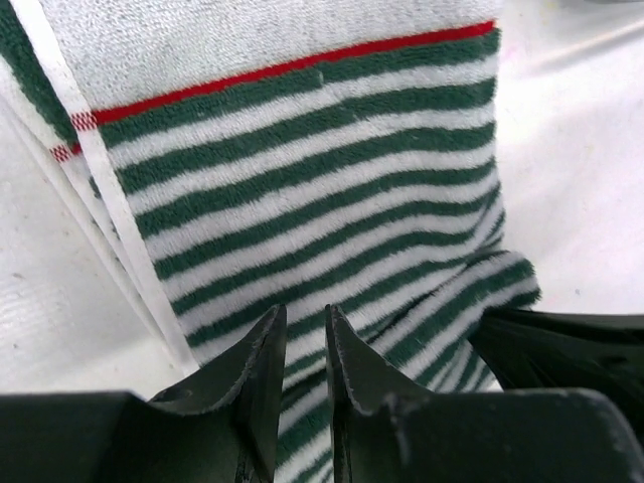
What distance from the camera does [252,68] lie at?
0.438 feet

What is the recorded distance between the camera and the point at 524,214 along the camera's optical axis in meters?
0.254

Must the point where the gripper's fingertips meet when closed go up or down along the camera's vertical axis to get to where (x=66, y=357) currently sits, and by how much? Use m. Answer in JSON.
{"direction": "down", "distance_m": 0.019}

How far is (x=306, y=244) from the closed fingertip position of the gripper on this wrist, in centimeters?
2.7

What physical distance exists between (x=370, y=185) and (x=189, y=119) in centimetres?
7.5

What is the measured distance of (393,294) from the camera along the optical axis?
18.3cm

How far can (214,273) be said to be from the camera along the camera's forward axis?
0.145 m

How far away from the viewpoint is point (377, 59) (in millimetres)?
150

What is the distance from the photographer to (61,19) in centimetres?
11.4

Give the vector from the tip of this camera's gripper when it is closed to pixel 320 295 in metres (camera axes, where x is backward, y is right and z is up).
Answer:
(-0.018, 0.005, 0.003)

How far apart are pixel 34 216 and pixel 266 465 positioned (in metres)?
0.115

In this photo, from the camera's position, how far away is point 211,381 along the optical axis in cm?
7.9

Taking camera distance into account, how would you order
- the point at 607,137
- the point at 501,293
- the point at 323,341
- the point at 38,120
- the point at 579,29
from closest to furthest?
the point at 38,120 → the point at 323,341 → the point at 501,293 → the point at 579,29 → the point at 607,137

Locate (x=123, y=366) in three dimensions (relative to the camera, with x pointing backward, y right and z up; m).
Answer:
(-0.161, -0.085, -0.051)

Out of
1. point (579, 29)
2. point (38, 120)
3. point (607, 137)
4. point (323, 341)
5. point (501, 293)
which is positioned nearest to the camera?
point (38, 120)

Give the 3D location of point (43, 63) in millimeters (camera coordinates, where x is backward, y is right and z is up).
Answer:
(-116, -85, 54)

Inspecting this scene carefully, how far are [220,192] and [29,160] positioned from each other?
6.2 centimetres

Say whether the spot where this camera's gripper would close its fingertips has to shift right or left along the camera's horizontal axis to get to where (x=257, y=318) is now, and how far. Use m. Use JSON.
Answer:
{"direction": "left", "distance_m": 0.020}

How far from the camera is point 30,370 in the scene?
0.146 metres

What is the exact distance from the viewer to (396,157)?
6.56 inches

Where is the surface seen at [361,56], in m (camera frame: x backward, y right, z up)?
(-0.147, 0.013, 0.071)

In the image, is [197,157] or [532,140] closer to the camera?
[197,157]

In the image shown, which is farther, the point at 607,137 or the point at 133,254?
the point at 607,137

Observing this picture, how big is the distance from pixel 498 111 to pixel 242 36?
0.493 ft

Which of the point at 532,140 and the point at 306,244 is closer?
the point at 306,244

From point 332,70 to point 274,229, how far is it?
2.48 inches

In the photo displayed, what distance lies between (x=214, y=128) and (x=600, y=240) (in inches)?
12.22
